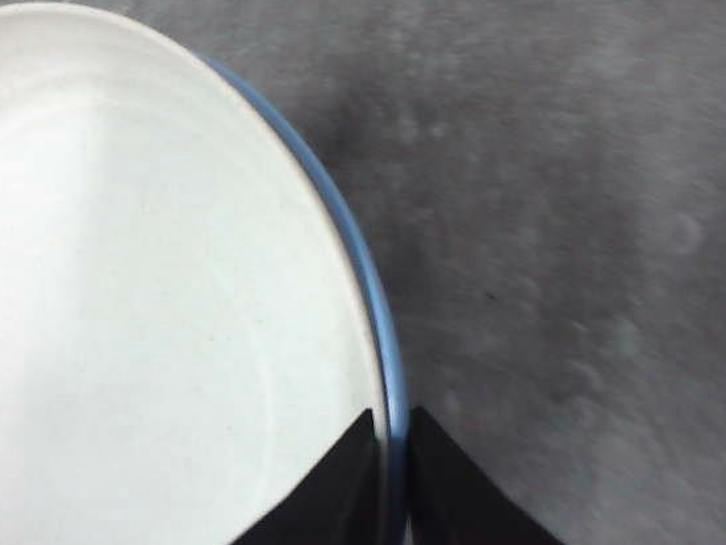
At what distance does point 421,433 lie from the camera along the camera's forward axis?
0.349ft

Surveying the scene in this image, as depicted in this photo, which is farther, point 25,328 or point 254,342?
point 25,328

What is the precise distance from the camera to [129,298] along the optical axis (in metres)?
0.168

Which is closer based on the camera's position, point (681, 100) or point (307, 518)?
point (307, 518)

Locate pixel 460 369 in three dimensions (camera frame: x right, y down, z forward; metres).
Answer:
(0.038, 0.038, 0.229)

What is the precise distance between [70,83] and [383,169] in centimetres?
13.7

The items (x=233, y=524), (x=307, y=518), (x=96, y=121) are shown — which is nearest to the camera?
(x=307, y=518)

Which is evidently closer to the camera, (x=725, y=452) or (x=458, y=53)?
(x=725, y=452)

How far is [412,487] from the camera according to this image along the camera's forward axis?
109 mm

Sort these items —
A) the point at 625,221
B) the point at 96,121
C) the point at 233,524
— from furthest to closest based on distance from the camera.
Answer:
the point at 625,221
the point at 96,121
the point at 233,524

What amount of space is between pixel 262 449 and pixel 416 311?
110mm

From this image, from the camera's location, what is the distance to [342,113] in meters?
0.295

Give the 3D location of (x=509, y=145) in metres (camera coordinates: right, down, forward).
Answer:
(0.062, -0.054, 0.250)

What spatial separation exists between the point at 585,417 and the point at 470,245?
0.266 ft

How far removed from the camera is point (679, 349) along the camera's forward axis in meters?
0.198

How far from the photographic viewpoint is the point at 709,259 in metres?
0.203

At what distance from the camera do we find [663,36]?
0.235 m

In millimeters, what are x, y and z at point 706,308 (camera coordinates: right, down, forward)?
(118, 12, 199)

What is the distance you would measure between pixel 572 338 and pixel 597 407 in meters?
0.026

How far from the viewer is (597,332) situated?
211 mm

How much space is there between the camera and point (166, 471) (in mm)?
160

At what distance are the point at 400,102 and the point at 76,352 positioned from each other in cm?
18.0

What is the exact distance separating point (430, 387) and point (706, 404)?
0.096m
